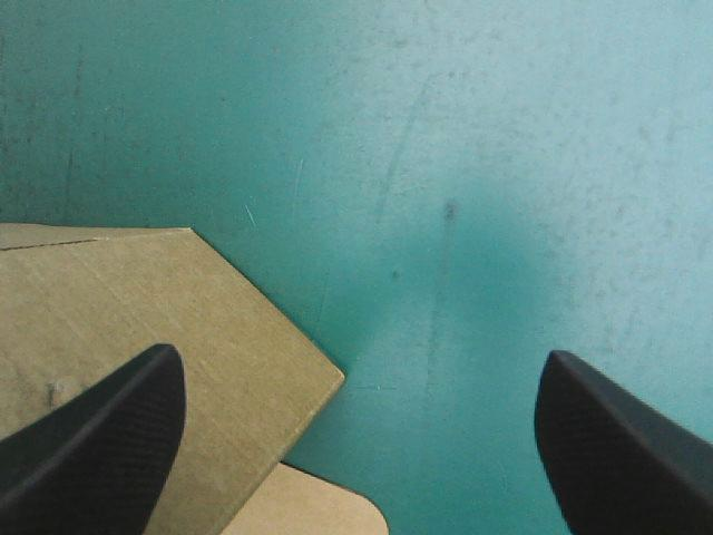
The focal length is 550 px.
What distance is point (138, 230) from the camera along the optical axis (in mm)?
260

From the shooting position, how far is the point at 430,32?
0.237 meters

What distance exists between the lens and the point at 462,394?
247mm

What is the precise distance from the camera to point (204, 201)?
0.267m

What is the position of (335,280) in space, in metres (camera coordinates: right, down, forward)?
(-0.009, 0.018, 0.256)

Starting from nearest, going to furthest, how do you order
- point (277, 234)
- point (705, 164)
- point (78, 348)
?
point (78, 348) → point (705, 164) → point (277, 234)

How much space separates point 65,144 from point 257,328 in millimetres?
145

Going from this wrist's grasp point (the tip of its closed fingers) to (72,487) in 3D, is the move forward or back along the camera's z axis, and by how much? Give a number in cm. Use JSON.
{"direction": "back", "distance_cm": 4.5}

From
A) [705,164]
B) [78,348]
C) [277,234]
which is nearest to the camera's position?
[78,348]

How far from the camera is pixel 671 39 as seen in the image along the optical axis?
217 millimetres

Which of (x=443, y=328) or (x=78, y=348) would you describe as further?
(x=443, y=328)

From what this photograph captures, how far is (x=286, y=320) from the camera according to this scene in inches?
10.27

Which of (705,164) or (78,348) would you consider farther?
(705,164)

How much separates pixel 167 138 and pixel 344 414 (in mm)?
157

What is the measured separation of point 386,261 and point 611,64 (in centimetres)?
12.2

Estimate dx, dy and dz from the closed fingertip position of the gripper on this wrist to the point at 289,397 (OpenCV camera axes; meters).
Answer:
(-0.026, 0.026, 0.084)

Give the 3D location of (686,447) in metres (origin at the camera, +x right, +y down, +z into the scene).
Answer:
(0.049, 0.031, 0.082)

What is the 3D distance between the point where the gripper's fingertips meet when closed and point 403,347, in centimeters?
13.1

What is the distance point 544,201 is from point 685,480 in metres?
0.170

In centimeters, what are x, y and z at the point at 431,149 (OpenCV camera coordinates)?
(3.4, -4.0, 24.1)

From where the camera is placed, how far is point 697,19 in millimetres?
214

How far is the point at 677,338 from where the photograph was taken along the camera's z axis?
8.86 inches

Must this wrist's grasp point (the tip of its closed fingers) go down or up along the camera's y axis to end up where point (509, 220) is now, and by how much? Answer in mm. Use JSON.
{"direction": "up", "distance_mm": 41}

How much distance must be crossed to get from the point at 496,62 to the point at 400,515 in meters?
0.207

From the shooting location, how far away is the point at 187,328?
19.9 cm

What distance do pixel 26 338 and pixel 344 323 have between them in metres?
0.137
